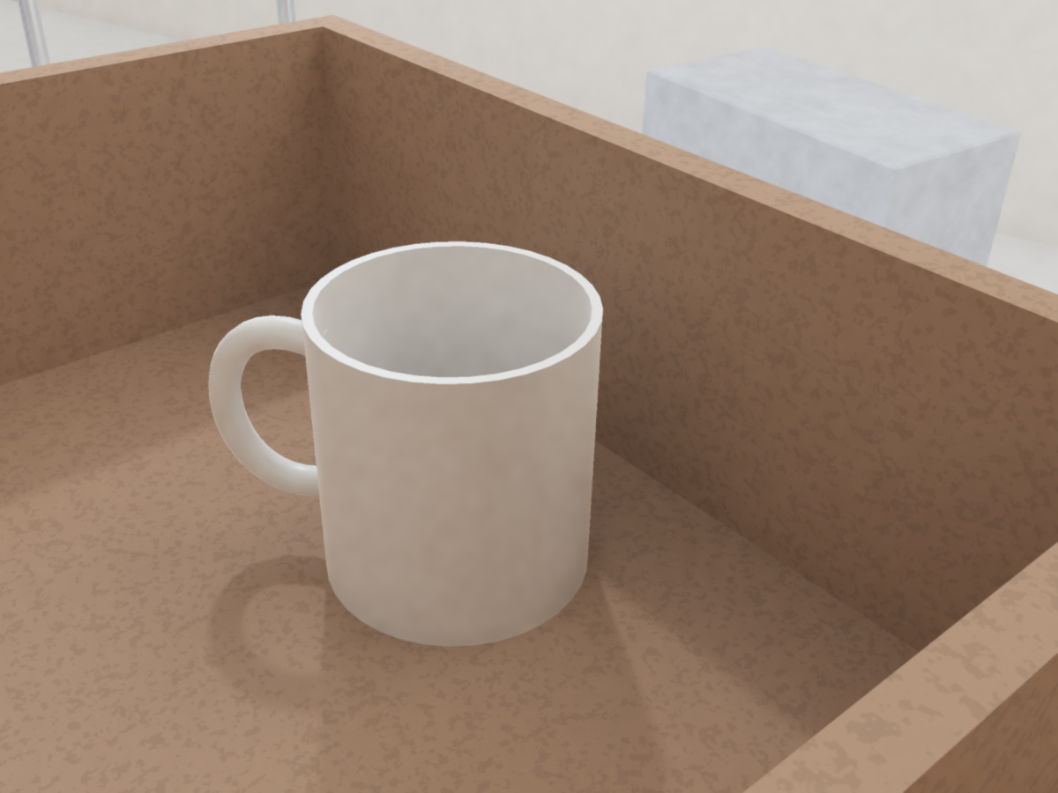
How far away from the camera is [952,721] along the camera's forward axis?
167 mm

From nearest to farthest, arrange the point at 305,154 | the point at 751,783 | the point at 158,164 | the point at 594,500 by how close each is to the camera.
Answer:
1. the point at 751,783
2. the point at 594,500
3. the point at 158,164
4. the point at 305,154

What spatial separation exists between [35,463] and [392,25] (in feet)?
10.041

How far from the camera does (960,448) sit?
0.305m

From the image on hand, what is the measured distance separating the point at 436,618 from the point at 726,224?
0.478 feet

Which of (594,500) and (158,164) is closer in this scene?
(594,500)

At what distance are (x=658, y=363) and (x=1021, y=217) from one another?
7.955 ft

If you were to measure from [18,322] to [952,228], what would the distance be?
1643 millimetres

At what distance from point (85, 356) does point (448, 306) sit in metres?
0.191

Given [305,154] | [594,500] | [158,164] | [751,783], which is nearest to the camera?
[751,783]

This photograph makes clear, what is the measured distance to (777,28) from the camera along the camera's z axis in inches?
104.43

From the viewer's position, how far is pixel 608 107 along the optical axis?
2.995 meters

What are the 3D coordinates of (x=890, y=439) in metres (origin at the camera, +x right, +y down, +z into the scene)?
(0.102, 0.012, 0.322)

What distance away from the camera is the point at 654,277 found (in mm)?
375

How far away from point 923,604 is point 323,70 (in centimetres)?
32.7

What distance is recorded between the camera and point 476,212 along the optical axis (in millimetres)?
441

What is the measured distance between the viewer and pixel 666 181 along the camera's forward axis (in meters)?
0.356

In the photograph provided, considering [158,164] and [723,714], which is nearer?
[723,714]

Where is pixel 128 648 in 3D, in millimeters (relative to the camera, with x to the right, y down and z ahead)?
(-118, 74, 336)

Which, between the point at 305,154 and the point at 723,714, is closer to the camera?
the point at 723,714

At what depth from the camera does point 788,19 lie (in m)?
2.628

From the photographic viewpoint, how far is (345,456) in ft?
1.035

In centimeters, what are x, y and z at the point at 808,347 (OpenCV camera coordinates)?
(8.2, -1.4, 33.4)
